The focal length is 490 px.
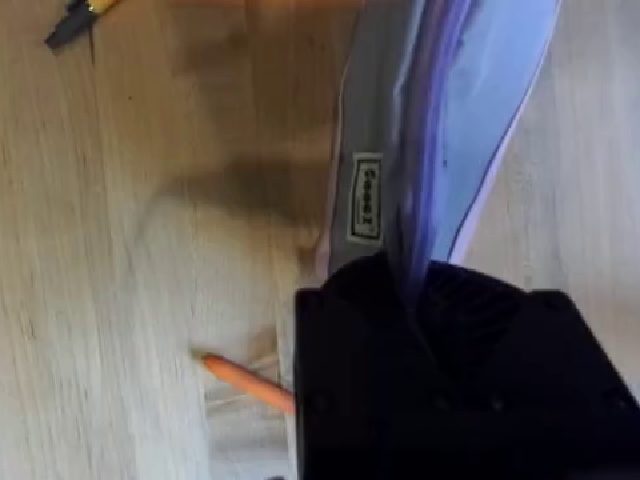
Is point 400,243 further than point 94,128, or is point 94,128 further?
point 94,128

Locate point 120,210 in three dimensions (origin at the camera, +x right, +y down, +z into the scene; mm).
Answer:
(-116, -17, 275)

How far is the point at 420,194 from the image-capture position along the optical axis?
15.5 cm

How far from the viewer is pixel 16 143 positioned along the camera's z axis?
27.4 centimetres

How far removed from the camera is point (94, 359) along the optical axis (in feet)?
0.912

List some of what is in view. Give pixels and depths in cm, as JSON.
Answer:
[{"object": "orange pen", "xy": [247, 380], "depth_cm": 27.2}]

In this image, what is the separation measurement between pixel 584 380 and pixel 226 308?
0.200 meters

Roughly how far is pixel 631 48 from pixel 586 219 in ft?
0.300

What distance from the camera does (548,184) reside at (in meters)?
0.272

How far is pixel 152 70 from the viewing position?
0.271 meters

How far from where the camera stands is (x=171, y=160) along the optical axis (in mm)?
273

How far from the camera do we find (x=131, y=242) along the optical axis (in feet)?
0.903

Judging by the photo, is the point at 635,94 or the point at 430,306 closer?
the point at 430,306

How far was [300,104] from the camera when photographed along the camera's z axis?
10.67 inches

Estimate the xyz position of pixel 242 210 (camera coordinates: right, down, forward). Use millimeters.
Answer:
(-45, -17, 274)

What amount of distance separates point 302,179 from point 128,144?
10.2 cm

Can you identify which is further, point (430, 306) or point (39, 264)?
point (39, 264)

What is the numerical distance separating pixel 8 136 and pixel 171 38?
0.113m
